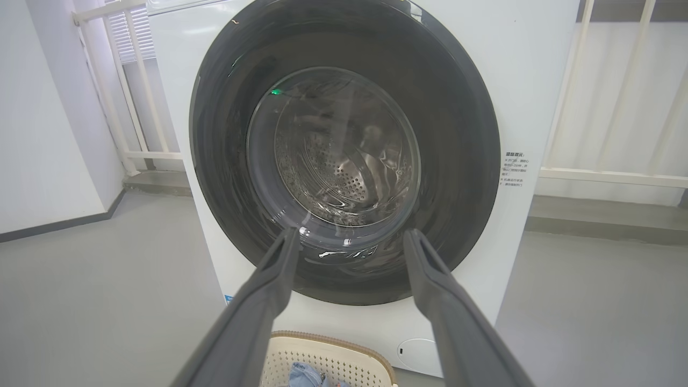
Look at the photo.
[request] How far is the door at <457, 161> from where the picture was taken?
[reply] 31.0 centimeters from the camera.
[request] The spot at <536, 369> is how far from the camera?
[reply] Depth: 52.4 centimeters.
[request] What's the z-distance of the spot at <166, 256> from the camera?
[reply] Somewhere near 94.2 centimeters.
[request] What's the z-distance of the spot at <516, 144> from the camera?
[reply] 30.9 centimeters from the camera.
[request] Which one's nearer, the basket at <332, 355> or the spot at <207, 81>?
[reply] The spot at <207, 81> is the nearer one.
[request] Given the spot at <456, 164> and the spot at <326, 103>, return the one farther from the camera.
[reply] My answer is the spot at <326, 103>.
